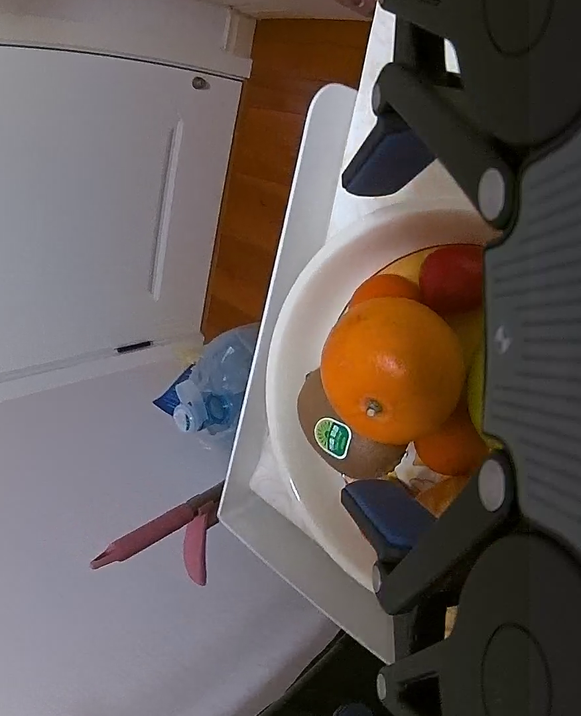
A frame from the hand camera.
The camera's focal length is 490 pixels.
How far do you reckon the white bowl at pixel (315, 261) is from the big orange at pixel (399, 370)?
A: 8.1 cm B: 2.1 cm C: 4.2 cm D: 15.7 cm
A
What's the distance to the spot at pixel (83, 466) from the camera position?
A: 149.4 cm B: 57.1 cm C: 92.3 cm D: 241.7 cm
C
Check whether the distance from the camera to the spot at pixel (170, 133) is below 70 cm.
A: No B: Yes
A
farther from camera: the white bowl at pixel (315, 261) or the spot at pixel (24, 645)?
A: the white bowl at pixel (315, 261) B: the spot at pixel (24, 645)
B
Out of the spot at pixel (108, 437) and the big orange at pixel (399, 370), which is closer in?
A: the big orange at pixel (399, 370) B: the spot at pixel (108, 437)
A
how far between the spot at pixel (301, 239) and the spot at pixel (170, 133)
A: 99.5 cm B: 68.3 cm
A
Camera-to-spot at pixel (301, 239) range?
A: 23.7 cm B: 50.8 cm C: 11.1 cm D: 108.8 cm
A
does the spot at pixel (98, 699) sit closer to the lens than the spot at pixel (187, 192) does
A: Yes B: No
A
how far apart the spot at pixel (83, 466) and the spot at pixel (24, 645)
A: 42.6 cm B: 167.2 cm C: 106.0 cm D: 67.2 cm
A
